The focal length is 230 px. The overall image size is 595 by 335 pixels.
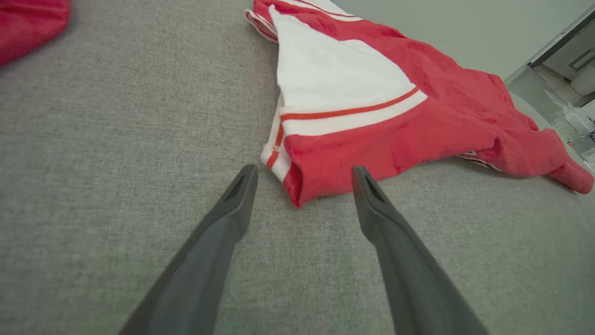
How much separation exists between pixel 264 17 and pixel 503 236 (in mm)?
255

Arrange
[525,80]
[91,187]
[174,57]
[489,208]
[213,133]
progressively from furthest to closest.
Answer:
[525,80] → [489,208] → [174,57] → [213,133] → [91,187]

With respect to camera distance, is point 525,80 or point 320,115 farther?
point 525,80

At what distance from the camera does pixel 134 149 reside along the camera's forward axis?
0.105 metres

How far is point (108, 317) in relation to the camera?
0.074m

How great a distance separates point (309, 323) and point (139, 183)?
0.311 feet

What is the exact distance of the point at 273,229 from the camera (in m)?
0.108

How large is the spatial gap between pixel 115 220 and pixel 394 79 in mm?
198

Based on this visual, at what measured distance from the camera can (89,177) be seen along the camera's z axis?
0.093m

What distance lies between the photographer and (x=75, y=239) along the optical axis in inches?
3.18

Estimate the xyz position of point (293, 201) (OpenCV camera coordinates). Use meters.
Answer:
(-0.002, 0.020, 0.112)

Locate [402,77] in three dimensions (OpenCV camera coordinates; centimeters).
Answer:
(8.8, -6.9, 18.8)

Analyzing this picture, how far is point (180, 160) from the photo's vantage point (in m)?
0.110

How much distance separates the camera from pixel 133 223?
0.295 ft

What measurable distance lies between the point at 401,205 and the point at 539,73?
4.589 meters

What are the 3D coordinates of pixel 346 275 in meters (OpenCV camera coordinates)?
(0.024, 0.056, 0.109)

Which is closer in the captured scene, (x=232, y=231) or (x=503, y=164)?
(x=232, y=231)

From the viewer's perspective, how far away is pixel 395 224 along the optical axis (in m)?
0.075

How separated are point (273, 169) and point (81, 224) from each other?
0.262 feet

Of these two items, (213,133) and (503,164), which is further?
(503,164)

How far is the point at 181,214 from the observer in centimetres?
9.8

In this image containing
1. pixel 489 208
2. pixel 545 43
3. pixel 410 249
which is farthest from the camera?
pixel 545 43

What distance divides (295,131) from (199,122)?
0.054 metres
